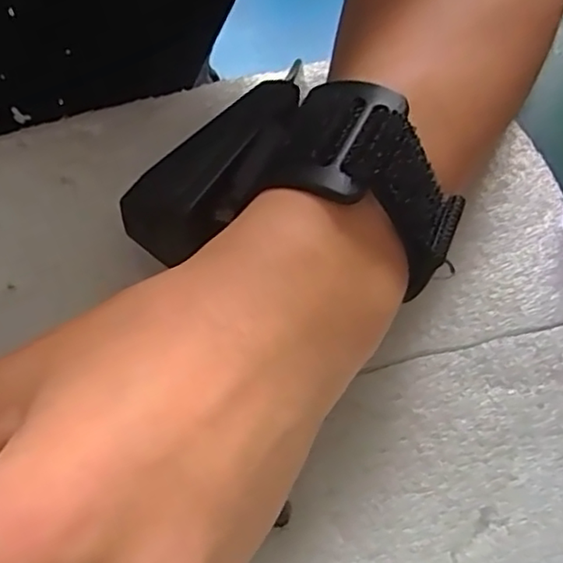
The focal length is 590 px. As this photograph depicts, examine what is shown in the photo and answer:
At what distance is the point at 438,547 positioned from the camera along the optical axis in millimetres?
170

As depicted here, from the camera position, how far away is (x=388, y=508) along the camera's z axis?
17.5 cm

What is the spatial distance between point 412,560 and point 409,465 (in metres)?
0.028

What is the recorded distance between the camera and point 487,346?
0.655ft

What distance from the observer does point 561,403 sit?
7.52 inches

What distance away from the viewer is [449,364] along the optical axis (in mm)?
196

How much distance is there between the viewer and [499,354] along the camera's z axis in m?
0.199

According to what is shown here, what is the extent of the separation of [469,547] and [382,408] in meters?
0.048

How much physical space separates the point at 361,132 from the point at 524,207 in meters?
0.100

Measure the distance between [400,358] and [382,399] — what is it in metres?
0.015

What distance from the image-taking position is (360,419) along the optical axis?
18.7 cm

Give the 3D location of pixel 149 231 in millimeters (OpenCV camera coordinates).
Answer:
(-43, -15, 193)

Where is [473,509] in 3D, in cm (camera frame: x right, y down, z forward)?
(5.8, 7.0, 17.6)

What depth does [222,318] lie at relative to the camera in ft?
0.426

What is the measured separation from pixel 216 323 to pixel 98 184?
0.384 ft

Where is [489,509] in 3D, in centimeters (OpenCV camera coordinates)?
(6.3, 7.0, 17.6)

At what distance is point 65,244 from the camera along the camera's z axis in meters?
0.213
